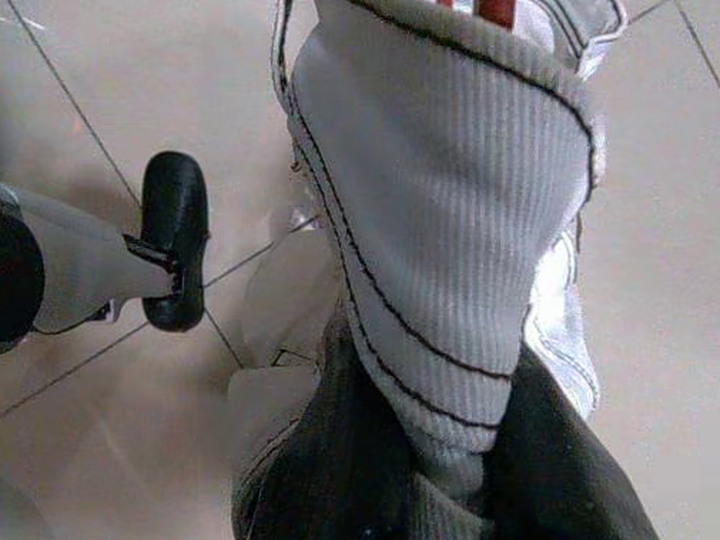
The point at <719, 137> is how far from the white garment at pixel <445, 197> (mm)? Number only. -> 645
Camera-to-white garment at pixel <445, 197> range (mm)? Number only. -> 57
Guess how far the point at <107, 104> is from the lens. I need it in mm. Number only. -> 632
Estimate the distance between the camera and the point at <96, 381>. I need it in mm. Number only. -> 675
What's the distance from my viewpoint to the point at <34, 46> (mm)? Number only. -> 633
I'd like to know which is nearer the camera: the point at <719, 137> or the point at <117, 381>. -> point at <719, 137>
